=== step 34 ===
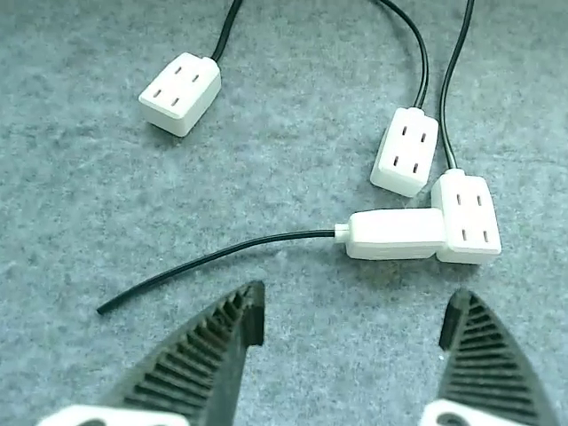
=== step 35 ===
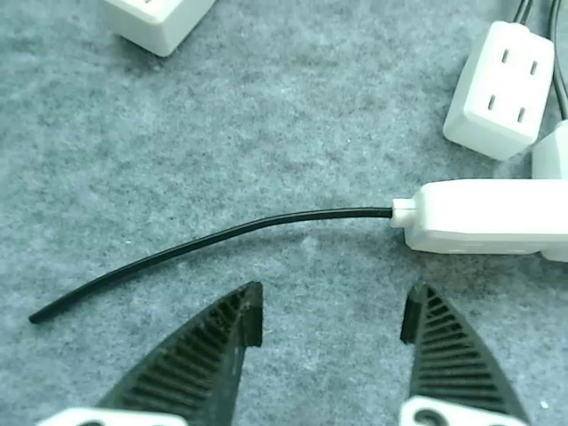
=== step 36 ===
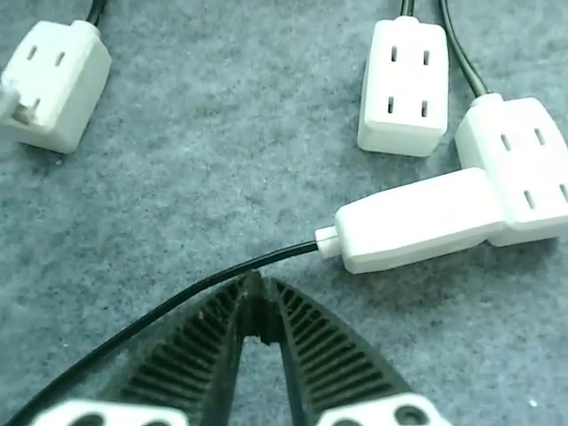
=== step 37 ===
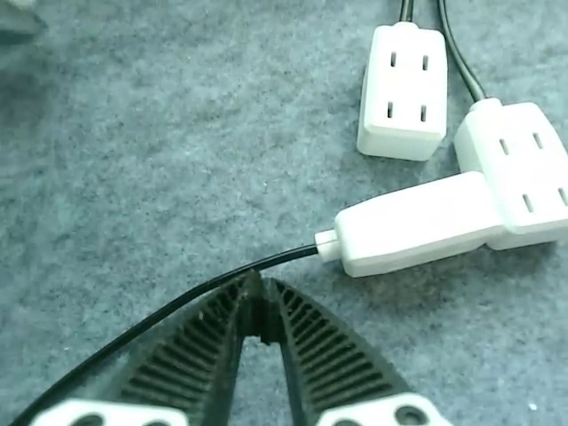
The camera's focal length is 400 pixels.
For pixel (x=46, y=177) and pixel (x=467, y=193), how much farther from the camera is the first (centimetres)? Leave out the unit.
3.8
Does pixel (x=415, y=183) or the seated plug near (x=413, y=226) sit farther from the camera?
pixel (x=415, y=183)
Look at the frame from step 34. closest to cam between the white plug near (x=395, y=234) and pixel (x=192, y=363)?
pixel (x=192, y=363)
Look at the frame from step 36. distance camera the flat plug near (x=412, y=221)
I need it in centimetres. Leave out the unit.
12.3
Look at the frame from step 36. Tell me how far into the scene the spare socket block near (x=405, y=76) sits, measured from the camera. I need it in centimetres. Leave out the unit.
14.6
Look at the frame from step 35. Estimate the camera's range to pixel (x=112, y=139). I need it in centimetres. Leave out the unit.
15.6
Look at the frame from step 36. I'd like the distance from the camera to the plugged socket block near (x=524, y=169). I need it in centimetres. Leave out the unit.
13.1
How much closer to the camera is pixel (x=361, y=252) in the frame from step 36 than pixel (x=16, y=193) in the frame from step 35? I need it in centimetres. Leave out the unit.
2.7
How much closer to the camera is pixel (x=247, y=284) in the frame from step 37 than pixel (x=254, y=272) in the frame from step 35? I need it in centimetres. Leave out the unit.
3.0
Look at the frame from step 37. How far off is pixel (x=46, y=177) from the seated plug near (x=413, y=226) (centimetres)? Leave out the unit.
14.5
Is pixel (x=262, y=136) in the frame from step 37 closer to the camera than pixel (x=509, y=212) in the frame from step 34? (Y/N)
Y.
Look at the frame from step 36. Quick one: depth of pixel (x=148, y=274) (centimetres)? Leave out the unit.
14.8
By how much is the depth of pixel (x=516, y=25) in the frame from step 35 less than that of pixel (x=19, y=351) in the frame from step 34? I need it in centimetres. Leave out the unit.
4.1
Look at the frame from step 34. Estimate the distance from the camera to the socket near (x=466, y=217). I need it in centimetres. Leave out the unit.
21.8
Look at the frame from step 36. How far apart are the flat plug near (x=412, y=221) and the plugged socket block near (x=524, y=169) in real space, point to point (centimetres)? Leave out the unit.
4.3
